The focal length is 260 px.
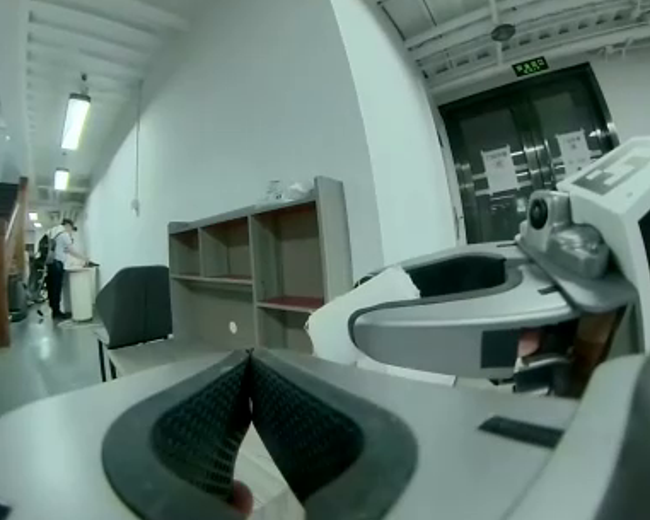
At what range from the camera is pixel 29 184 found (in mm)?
2391

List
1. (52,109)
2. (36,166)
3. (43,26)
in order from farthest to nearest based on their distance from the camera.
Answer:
(36,166), (52,109), (43,26)

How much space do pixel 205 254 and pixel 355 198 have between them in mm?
616

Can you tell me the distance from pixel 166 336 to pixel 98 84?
2457 mm

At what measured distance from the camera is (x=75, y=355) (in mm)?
1524

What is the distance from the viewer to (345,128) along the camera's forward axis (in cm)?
70.2

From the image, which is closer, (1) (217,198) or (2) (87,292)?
(1) (217,198)

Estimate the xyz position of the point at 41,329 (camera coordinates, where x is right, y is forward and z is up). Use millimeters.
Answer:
(-3176, 1834, -1004)

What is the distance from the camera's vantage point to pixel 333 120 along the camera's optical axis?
71.7 cm

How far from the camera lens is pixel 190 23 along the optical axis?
110.0cm

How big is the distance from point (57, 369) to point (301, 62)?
2.531m

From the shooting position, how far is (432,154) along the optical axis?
1516 mm

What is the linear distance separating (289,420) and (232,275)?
95.7 centimetres

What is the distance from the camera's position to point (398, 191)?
0.835 metres

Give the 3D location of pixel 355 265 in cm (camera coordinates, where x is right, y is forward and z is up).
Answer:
(8.4, 73.1, -1.4)

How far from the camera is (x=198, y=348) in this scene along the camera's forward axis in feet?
3.459

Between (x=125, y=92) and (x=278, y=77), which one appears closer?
(x=278, y=77)

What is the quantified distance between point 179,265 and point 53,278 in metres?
3.209

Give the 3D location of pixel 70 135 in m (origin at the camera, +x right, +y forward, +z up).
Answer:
(-2.521, 1.579, 1.252)

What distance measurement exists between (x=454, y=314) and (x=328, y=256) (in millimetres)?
523

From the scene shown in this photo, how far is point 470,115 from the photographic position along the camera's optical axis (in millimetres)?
2726

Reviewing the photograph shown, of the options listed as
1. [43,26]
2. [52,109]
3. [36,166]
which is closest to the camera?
[43,26]

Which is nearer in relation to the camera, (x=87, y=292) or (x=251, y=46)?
(x=251, y=46)
